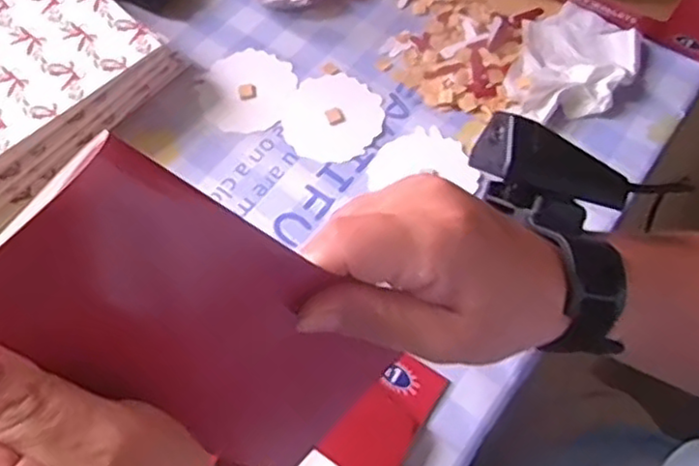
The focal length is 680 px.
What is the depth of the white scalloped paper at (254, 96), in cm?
48.6
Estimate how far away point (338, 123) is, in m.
0.47
